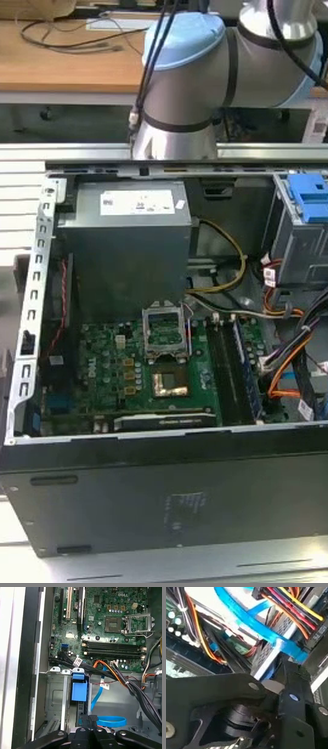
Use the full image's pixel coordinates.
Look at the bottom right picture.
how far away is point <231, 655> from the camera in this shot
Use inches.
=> 11.2 inches
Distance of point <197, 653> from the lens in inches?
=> 13.3 inches
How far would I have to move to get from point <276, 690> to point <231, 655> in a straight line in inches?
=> 6.4 inches
